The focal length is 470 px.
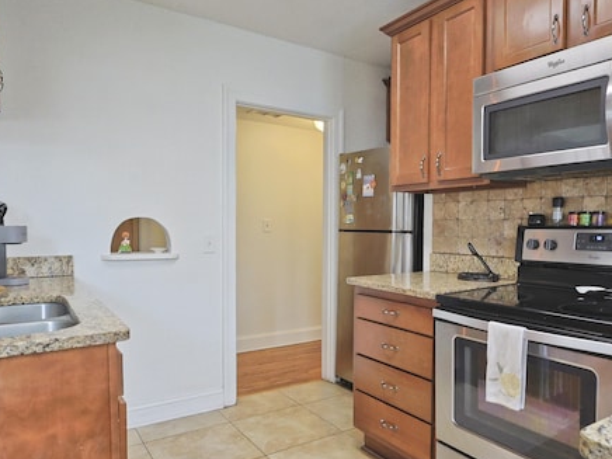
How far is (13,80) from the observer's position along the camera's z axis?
2.52 meters

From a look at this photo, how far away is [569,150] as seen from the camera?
68.2 inches

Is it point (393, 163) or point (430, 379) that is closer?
point (430, 379)

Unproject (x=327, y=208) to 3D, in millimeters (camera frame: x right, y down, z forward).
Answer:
(170, -155, 3529)

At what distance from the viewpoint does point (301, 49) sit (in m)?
3.33

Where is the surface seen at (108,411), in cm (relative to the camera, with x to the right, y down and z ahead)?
(-52, 49, 129)

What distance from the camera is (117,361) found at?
1303mm

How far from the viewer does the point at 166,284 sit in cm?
290

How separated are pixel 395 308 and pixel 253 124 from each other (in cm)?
283

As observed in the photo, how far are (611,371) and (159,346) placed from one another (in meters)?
2.39

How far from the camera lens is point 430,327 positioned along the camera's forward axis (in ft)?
6.38

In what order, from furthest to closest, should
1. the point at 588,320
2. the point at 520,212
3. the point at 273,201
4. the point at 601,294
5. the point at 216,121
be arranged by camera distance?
the point at 273,201, the point at 216,121, the point at 520,212, the point at 601,294, the point at 588,320

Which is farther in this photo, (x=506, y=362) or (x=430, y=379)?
(x=430, y=379)

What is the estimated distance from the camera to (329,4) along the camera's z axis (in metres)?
2.73

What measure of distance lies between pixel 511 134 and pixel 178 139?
1905 mm

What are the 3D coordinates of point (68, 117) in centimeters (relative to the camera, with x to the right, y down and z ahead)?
(-126, -59, 264)

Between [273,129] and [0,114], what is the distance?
2.45 meters

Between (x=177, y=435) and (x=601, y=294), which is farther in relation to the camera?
(x=177, y=435)

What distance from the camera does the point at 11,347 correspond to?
1171 mm

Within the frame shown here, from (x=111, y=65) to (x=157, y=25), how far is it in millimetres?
370

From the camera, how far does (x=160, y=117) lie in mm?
2873

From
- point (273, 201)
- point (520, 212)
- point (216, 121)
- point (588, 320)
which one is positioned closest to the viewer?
point (588, 320)

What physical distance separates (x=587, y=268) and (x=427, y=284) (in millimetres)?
681
